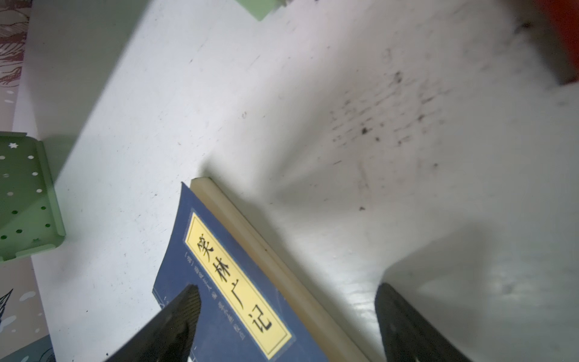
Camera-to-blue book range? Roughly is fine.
~0.12 m
